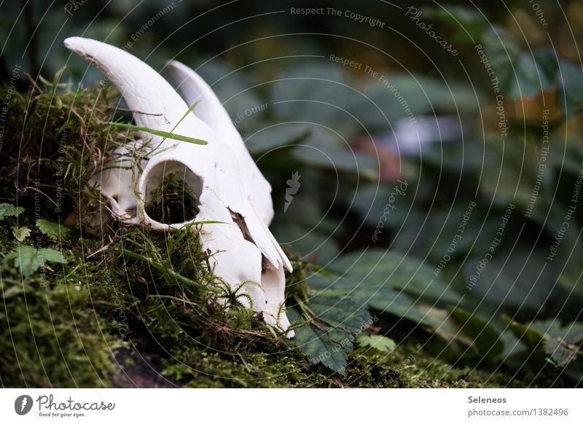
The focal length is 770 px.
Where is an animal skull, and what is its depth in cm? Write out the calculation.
Pixel: (198, 170)
Edge pixels: (91, 39), (292, 334)
Span in the image = sqrt((292 - 91)^2 + (334 - 39)^2) = 357 px
Physical span ≈ 24.4 cm
Depth = focal length * physical span / span in the image = 770 * 24.4 / 357 = 52.6 cm
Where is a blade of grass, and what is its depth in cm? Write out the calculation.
Pixel: (159, 132)
Edge pixels: (106, 122), (208, 143)
Span in the image = sqrt((208 - 106)^2 + (143 - 122)^2) = 104 px
Physical span ≈ 6.9 cm
Depth = focal length * physical span / span in the image = 770 * 6.9 / 104 = 51.1 cm
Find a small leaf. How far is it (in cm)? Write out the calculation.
Pixel: (328, 329)
Edge pixels: (321, 363), (335, 296)
Span in the image = sqrt((335 - 321)^2 + (363 - 296)^2) = 68 px
Physical span ≈ 4.7 cm
Depth = focal length * physical span / span in the image = 770 * 4.7 / 68 = 53.2 cm
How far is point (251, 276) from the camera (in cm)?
50.3
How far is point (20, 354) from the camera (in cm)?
45.7
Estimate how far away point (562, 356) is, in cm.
59.6
